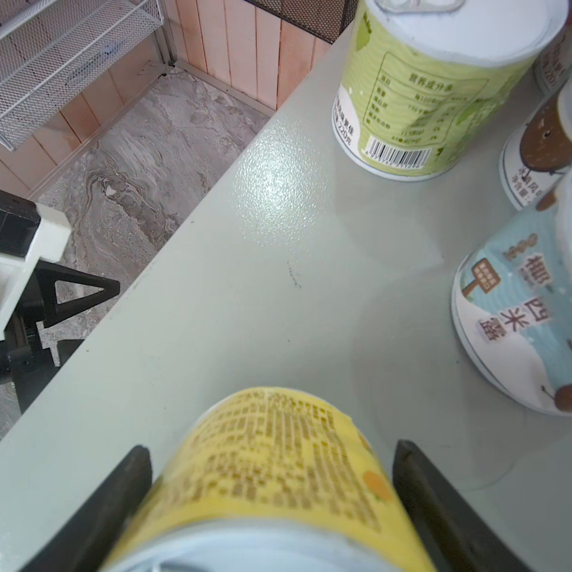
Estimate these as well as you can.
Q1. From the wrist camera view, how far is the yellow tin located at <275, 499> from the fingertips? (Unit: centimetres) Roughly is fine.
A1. The gap between the jaw tips and the yellow tin located at <275, 499> is about 3cm.

